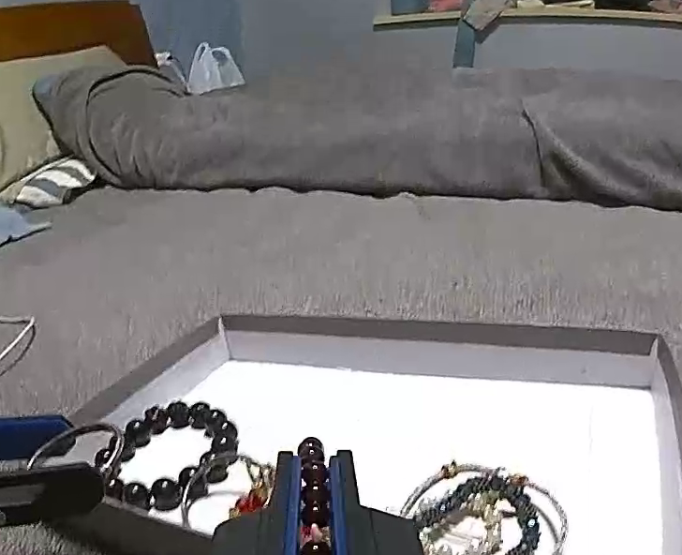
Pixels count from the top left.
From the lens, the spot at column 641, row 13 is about 1870 mm away.
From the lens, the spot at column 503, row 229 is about 620 mm away.
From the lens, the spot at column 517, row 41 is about 2113 mm away.
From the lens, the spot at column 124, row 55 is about 1759 mm away.
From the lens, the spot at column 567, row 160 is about 702 mm away.
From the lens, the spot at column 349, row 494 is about 102 mm away.
